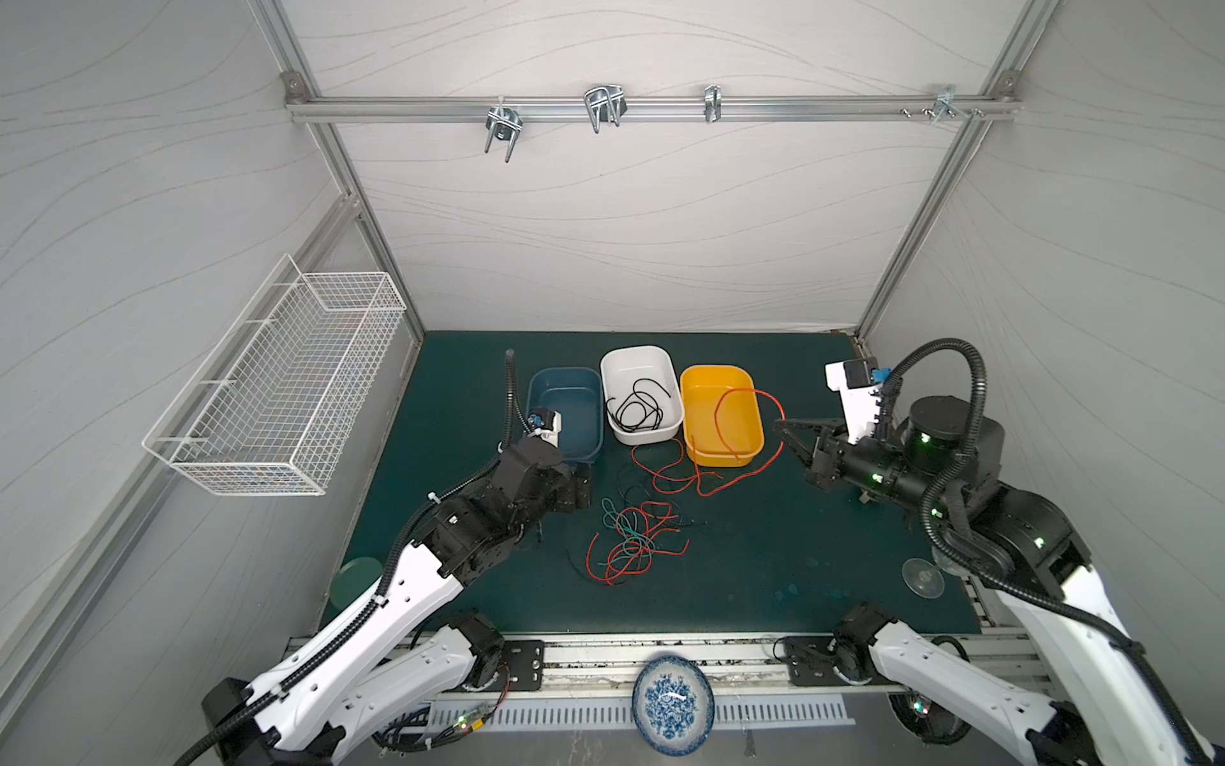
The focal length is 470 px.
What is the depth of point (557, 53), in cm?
77.7
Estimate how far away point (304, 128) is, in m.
0.83
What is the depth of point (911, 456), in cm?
44.2
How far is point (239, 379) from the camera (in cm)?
64.2
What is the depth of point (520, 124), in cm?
81.0
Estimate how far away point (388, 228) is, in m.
1.02
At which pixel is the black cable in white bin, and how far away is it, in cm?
(642, 412), 106.8 cm
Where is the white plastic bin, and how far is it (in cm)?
(642, 386), 111.7 cm
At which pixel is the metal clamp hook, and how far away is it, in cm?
(503, 122), 81.1 cm
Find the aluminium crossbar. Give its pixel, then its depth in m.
(298, 108), 0.780 m
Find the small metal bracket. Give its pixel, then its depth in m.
(712, 106), 0.796 m
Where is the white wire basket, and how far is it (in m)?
(272, 408), 0.691 m
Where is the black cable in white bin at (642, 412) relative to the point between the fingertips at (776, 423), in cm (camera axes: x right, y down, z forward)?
-15.7, 2.1, 46.1
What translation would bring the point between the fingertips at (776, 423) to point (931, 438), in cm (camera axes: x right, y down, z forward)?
7.7, -0.6, -18.9
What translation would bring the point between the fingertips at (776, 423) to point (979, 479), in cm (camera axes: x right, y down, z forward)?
11.8, 2.9, -19.3
